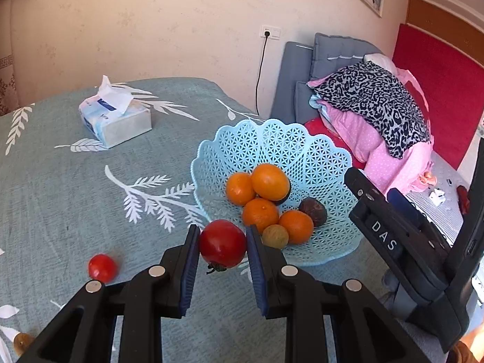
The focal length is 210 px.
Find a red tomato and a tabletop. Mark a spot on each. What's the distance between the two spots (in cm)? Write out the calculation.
Red tomato: at (222, 243), depth ~ 11.1 cm
Tabletop: at (51, 196), depth ~ 21.6 cm
Offset in the image plane ~ 22.7 cm
Depth offset = 21.6 - 11.1 = 10.5 cm
Total distance = sqrt(offset in the image plane**2 + depth offset**2) = sqrt(22.7**2 + 10.5**2) = 25.0 cm
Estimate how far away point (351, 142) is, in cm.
114.5
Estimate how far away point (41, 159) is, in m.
0.258
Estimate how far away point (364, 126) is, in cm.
103.3
